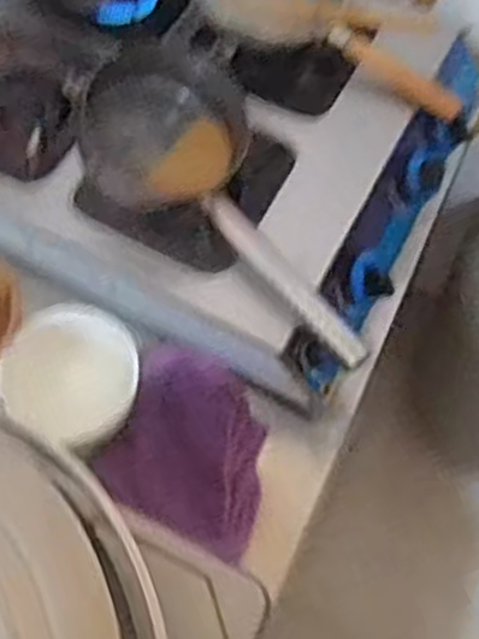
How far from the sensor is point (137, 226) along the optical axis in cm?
81.1

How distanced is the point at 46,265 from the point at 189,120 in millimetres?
217

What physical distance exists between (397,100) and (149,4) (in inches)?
11.70

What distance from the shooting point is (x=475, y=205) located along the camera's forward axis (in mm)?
1291

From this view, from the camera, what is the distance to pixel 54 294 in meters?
0.898

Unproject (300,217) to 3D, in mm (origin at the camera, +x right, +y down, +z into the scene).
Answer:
(61, -103, 844)

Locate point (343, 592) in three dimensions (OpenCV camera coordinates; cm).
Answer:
(16.1, 41.8, 139.4)

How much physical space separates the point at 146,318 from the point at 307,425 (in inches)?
7.82

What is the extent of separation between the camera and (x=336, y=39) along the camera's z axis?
89.2cm

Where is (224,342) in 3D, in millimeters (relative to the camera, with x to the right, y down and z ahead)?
(-15, 20, 845)

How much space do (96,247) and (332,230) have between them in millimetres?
239

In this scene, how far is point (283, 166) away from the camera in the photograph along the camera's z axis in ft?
2.842

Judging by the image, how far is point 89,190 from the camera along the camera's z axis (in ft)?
2.734

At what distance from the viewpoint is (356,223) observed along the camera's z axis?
84.5cm

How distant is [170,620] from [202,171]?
0.396 m

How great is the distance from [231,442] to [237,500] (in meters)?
0.056

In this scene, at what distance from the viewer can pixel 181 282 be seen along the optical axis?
823 mm

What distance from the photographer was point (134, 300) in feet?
2.827
